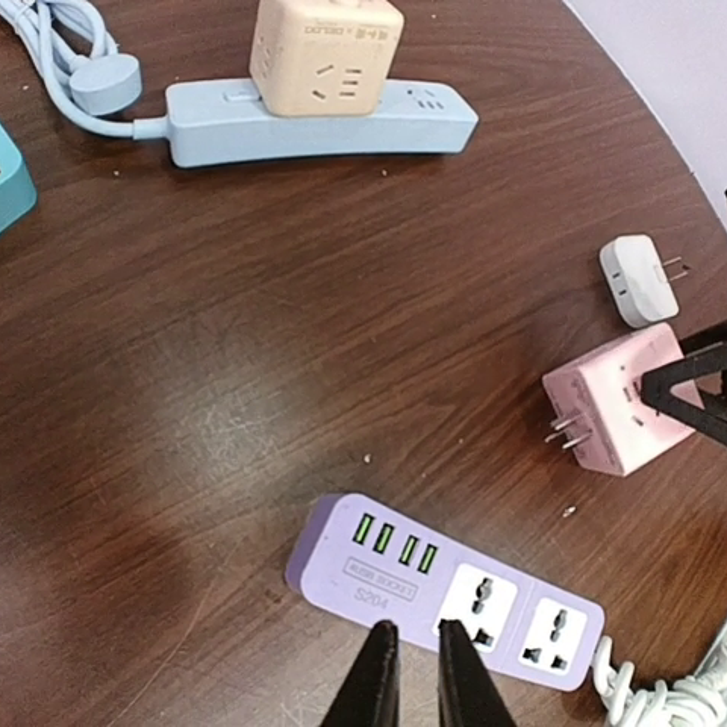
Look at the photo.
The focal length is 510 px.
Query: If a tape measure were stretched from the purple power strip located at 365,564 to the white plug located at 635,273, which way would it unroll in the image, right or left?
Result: Right
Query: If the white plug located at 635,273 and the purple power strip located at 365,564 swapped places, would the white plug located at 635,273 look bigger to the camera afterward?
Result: Yes
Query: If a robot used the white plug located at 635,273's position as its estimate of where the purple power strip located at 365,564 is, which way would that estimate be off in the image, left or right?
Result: Right
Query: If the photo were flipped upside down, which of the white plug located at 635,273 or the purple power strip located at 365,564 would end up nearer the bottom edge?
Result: The white plug
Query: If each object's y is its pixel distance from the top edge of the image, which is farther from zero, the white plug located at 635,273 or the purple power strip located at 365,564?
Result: The purple power strip
